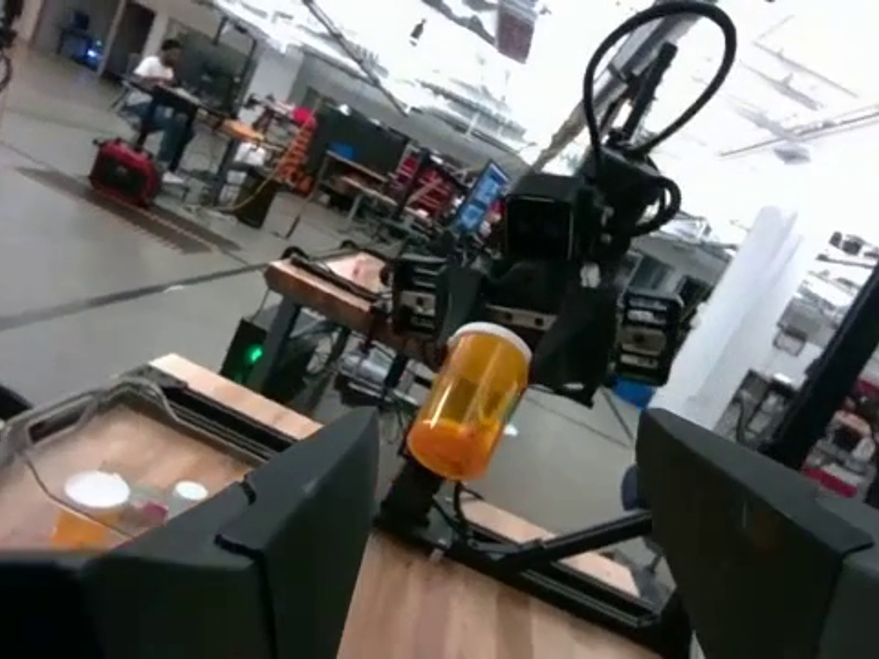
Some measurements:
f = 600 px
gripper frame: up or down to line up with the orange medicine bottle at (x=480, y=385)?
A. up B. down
B.
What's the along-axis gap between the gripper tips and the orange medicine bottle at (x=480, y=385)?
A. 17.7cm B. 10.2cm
B.
